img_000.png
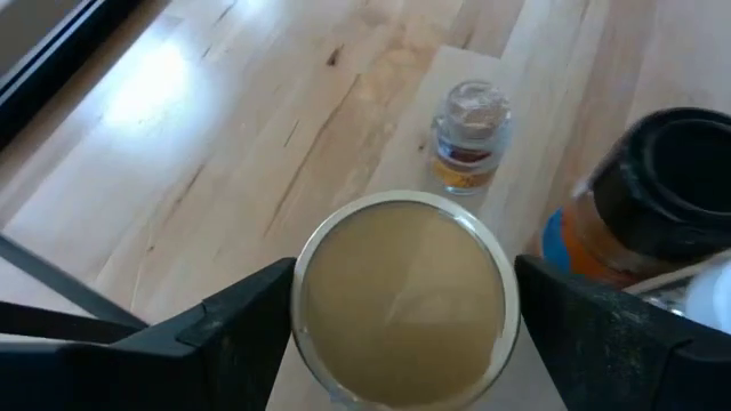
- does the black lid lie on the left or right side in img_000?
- right
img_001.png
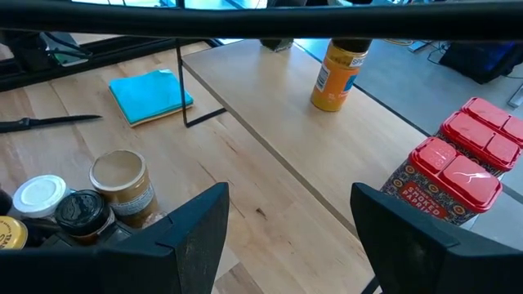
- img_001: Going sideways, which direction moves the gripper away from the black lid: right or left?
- right
